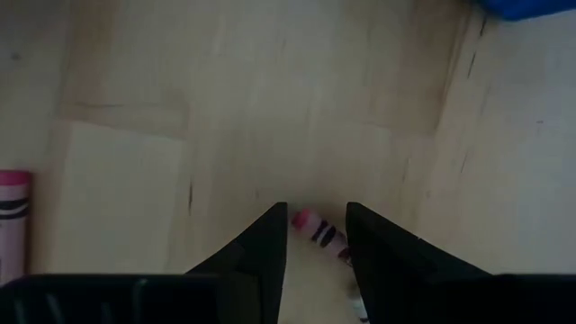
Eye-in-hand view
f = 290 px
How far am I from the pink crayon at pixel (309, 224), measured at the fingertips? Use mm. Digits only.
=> 6
